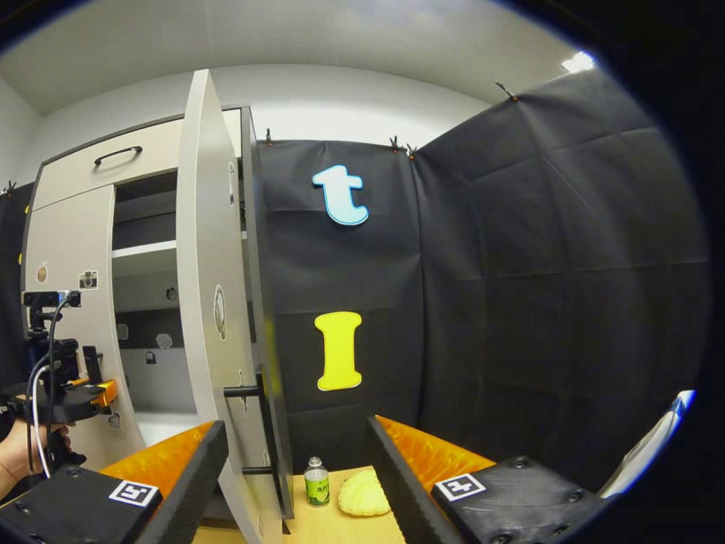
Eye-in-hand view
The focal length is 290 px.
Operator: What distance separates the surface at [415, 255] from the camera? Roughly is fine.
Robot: The depth at the surface at [415, 255] is 110 cm.
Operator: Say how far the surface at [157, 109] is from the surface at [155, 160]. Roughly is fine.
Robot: The Euclidean distance from the surface at [157, 109] to the surface at [155, 160] measures 143 cm.
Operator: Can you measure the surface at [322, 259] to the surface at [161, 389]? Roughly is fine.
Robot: The direct distance between the surface at [322, 259] and the surface at [161, 389] works out to 69 cm.
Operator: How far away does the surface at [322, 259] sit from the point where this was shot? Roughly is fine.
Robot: The distance from the camera to the surface at [322, 259] is 95 cm.
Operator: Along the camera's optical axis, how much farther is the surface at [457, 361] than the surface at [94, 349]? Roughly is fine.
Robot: Along the optical axis, the surface at [457, 361] lies beyond the surface at [94, 349] by 68 cm.
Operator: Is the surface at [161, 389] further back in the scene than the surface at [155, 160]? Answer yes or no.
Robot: yes
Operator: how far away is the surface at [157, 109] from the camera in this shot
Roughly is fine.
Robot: The distance from the camera to the surface at [157, 109] comes out to 111 cm.
